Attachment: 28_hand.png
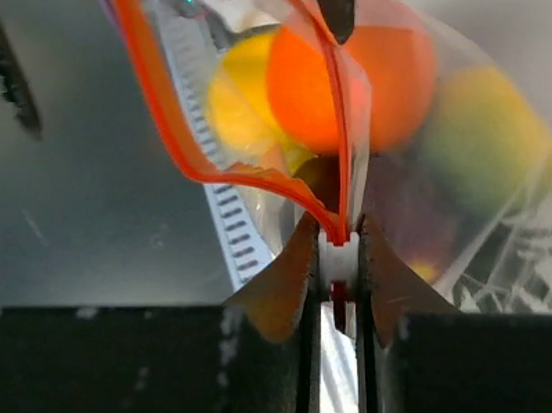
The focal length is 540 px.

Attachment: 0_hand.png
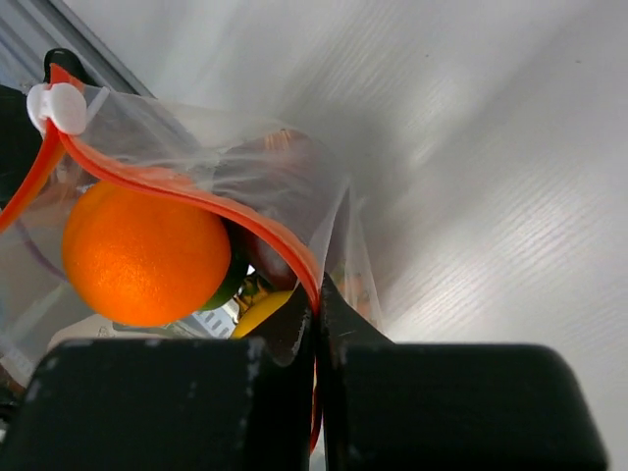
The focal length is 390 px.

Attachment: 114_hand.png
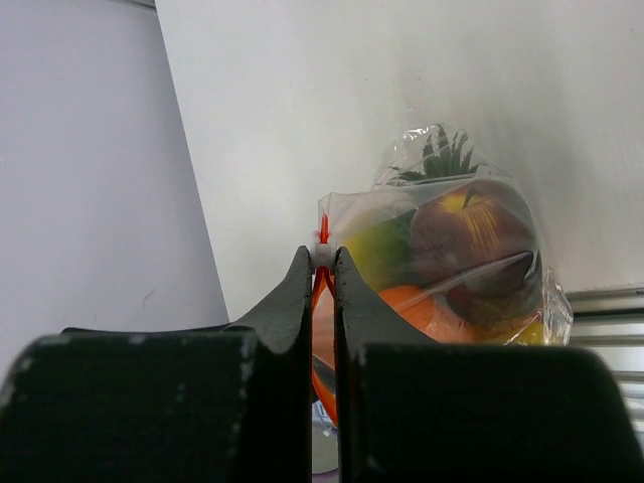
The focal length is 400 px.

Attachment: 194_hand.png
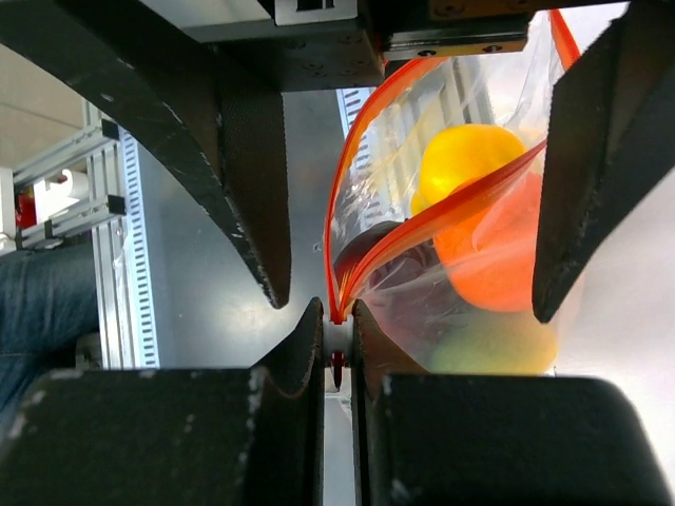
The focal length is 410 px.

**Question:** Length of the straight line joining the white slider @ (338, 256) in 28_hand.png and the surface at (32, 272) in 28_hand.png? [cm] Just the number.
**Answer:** 50.0

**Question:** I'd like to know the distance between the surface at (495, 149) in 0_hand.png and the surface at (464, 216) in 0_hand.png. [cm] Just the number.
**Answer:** 5.3

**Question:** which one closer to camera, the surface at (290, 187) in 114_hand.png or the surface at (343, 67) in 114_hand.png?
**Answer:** surface at (343, 67) in 114_hand.png

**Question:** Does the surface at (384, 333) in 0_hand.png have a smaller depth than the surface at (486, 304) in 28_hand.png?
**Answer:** nope

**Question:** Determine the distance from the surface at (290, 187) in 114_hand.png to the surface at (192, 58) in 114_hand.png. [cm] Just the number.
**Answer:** 36.6

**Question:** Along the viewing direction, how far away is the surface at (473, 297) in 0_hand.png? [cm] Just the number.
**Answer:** 30.8

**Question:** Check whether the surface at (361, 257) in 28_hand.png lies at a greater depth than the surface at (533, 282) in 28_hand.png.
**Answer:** nope

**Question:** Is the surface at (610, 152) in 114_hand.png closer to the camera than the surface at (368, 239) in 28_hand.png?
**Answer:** nope

